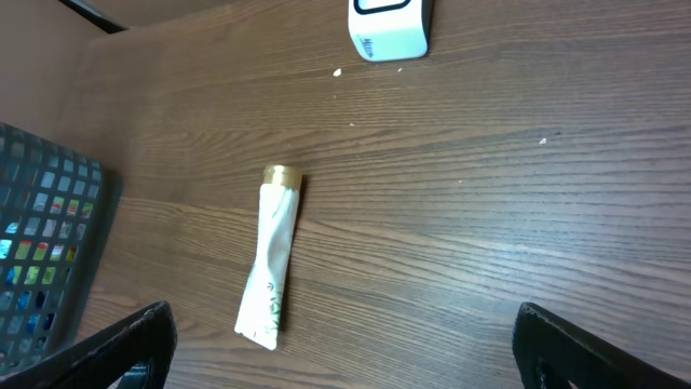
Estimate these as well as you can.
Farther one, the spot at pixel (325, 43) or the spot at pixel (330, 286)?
the spot at pixel (325, 43)
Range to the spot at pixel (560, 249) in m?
about 0.315 m
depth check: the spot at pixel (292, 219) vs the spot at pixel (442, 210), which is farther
the spot at pixel (292, 219)
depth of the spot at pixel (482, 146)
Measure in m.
about 0.370 m
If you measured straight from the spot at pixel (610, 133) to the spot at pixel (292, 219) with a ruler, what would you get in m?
about 0.340 m
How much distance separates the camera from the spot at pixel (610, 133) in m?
about 0.320 m
